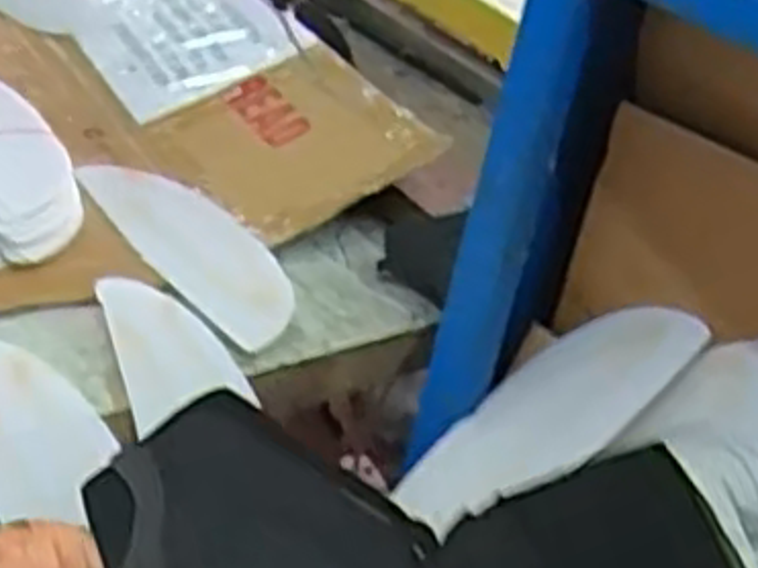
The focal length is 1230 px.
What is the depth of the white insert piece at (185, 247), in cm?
78.4
